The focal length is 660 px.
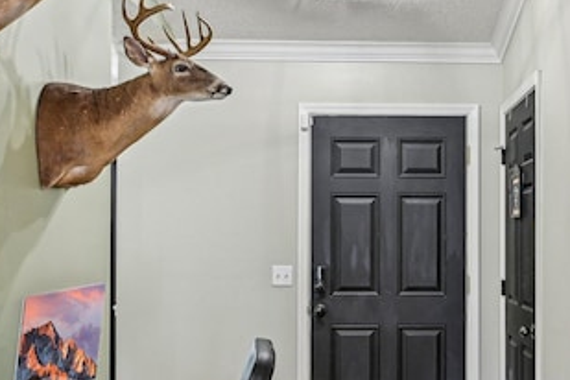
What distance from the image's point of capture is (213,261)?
3.94m

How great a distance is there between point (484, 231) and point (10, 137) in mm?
2511

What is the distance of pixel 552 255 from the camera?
2495mm

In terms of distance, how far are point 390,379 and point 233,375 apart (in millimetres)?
913

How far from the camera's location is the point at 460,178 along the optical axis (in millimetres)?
3813

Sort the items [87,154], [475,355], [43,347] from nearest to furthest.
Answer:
[43,347] → [87,154] → [475,355]

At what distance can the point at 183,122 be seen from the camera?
13.2 ft

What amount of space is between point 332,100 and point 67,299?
2185 mm

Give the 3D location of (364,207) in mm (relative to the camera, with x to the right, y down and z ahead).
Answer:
(472, 105, 3862)

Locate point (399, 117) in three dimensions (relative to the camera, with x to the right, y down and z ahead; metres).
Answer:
(0.68, -0.43, 3.88)

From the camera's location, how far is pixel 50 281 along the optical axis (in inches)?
99.8

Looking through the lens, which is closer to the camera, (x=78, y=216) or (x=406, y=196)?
(x=78, y=216)

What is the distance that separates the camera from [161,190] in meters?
4.00

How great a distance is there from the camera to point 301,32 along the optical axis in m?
3.82

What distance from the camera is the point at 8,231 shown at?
7.34 feet

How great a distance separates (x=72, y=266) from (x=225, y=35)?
5.89 feet

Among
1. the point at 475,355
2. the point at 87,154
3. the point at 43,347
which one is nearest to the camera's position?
the point at 43,347

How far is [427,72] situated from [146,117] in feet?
6.68

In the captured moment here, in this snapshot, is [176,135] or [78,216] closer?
[78,216]

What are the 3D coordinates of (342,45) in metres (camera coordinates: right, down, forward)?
(0.35, -0.84, 3.93)

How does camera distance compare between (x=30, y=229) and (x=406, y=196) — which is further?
(x=406, y=196)

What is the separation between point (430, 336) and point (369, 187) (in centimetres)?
95

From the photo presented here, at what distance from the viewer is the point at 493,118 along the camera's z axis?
3786 millimetres
